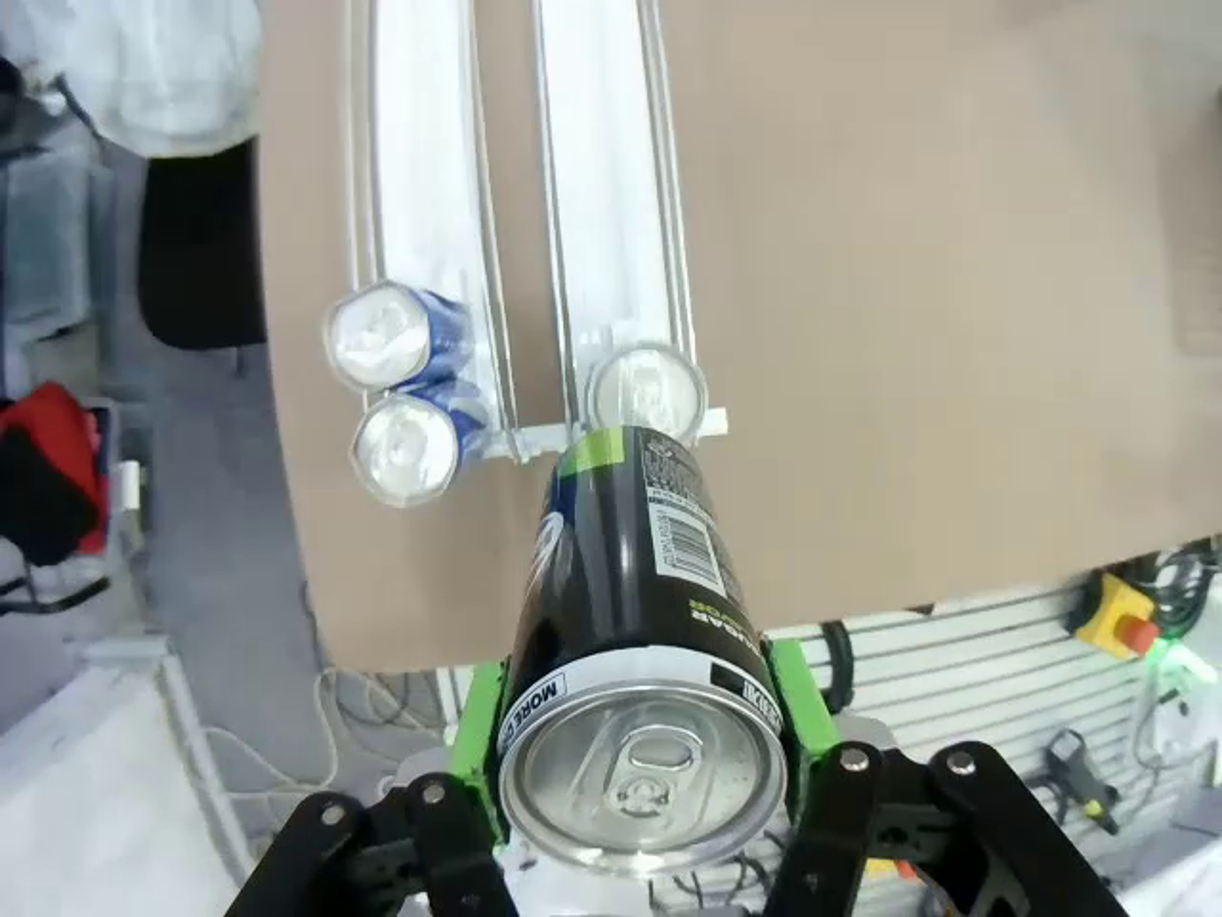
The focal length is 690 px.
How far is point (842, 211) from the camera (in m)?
0.43
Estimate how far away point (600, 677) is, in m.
0.11
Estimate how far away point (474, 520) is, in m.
0.46
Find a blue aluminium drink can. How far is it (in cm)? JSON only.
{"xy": [413, 440], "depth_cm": 30.9}
